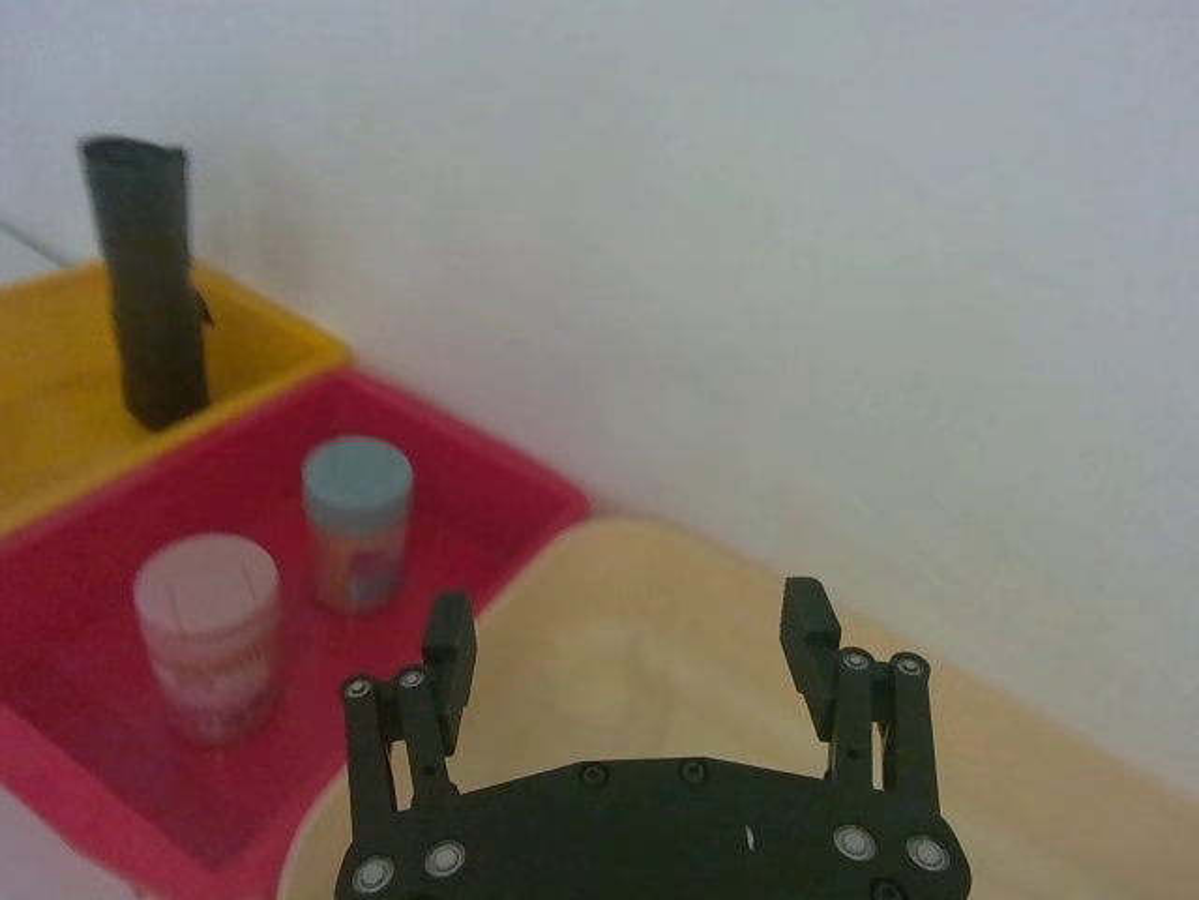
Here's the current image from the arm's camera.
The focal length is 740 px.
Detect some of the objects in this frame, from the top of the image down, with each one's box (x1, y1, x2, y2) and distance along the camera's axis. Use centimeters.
- dark rolled cylinder: [81, 137, 208, 429]; 35.0 cm
- yellow plastic tray: [0, 262, 348, 538]; 42.5 cm
- red plastic tray: [0, 371, 586, 900]; 30.0 cm
- jar with blue lid: [303, 435, 414, 615]; 33.3 cm
- clear jar with pink lid: [133, 534, 283, 744]; 27.0 cm

